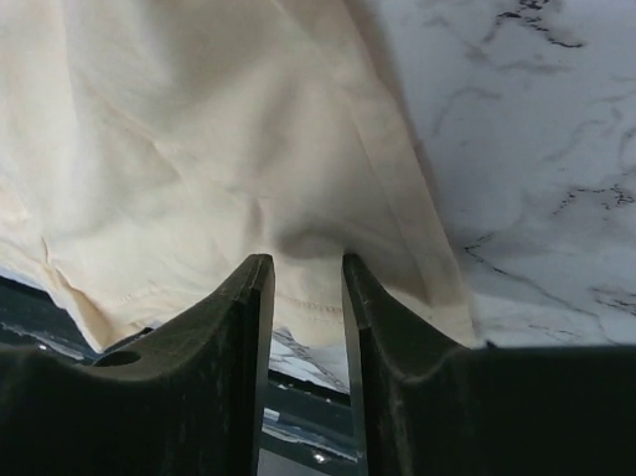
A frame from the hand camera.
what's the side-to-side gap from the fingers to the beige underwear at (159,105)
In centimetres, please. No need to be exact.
4 cm to the left
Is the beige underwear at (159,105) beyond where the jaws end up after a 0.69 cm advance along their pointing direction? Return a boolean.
true
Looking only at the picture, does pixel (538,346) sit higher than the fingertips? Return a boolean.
false
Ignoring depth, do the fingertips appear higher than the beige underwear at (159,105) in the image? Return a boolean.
false
